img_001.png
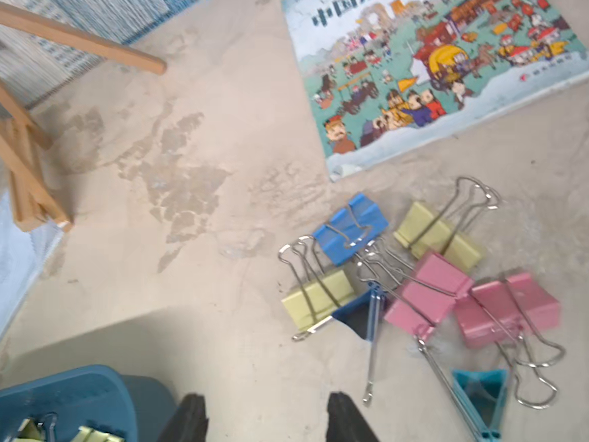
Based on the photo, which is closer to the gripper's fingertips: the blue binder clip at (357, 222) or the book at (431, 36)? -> The blue binder clip.
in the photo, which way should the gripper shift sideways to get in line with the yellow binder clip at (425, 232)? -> Right.
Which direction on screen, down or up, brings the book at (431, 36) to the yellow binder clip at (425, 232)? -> Down.
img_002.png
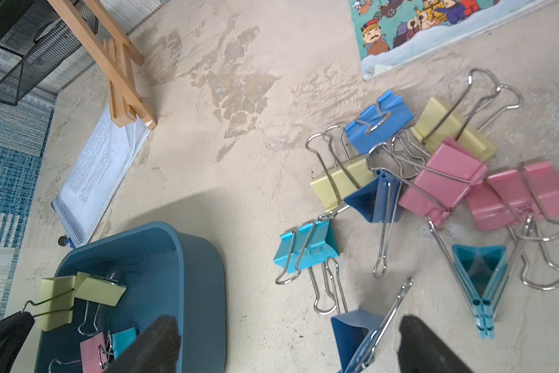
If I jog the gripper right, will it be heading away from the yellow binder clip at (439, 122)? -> No.
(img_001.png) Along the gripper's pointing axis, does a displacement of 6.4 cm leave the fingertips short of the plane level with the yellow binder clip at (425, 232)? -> Yes.
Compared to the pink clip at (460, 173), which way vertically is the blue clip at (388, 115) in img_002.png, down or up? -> Up.
